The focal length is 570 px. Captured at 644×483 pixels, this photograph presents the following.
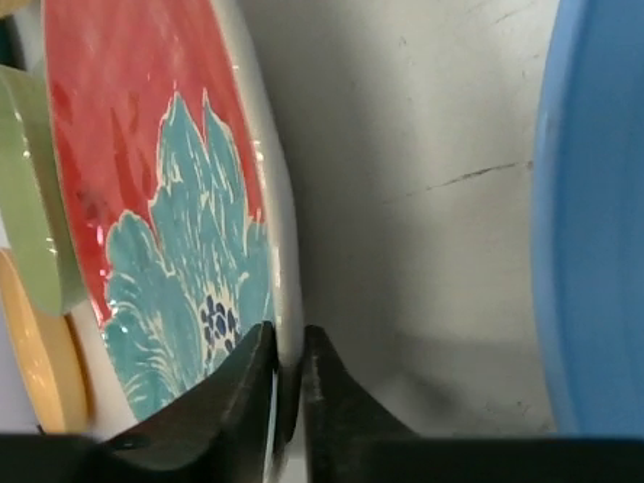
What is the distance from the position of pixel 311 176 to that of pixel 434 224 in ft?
0.150

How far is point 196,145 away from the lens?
0.184 metres

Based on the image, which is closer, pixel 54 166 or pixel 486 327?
pixel 486 327

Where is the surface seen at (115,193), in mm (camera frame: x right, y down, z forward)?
(-90, -21, 248)

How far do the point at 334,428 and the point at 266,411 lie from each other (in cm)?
4.3

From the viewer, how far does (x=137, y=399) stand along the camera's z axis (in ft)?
0.859

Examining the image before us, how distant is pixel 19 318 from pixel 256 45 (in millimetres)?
510

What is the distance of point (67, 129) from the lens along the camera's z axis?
0.259 metres

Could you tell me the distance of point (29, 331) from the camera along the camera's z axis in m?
0.551

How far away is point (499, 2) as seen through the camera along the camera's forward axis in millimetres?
105

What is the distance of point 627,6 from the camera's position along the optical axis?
8.2 centimetres

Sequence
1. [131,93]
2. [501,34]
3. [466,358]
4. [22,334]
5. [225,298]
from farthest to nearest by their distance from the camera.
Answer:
[22,334] → [131,93] → [225,298] → [466,358] → [501,34]

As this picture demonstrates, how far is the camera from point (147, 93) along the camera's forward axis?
8.08 inches

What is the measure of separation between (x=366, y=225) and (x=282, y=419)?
0.176 ft

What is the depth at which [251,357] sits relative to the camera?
4.60 inches

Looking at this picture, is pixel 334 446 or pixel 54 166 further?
pixel 54 166

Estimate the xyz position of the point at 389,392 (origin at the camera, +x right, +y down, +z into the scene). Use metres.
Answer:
(0.018, 0.041, 0.154)

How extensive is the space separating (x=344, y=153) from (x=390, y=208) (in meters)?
0.020

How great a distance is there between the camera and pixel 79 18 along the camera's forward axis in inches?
8.61

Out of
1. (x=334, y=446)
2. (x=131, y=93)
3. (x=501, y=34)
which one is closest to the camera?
(x=334, y=446)

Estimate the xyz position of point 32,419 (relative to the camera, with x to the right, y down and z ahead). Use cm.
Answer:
(-40.0, 24.6, 75.9)

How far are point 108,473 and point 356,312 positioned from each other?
123 mm

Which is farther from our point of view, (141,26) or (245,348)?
(141,26)
